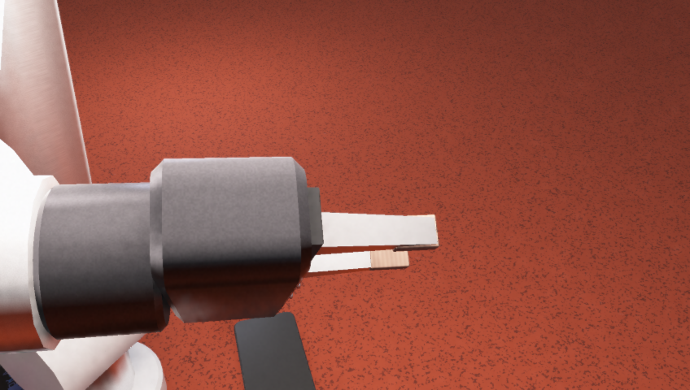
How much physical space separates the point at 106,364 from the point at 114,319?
1.190 feet

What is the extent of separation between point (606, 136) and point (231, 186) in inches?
42.40

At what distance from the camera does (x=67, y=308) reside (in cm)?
25.6

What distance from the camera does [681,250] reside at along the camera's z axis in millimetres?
887

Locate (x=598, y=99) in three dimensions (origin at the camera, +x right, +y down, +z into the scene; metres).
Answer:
(0.531, -0.200, 1.285)

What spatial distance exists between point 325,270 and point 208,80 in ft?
3.673

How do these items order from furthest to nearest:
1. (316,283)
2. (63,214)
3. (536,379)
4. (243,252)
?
(316,283), (536,379), (63,214), (243,252)

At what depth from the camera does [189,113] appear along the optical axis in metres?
1.239

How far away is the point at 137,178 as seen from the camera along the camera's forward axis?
1.045m

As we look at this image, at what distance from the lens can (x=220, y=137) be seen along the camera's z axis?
3.799ft

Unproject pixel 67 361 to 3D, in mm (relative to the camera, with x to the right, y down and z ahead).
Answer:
(-246, 148, 542)

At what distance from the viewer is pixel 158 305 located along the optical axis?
266 mm

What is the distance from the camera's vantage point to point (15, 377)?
0.594 meters

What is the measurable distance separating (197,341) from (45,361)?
9.29 inches

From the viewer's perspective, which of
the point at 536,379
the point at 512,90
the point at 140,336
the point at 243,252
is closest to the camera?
the point at 243,252

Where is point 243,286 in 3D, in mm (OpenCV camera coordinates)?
(-39, 35, 237)

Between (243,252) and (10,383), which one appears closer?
(243,252)

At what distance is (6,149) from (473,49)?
4.489 feet

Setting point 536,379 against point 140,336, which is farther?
point 536,379

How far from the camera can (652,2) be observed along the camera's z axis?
1806 mm

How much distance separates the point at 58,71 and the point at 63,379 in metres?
0.279

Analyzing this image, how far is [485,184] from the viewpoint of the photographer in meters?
1.027
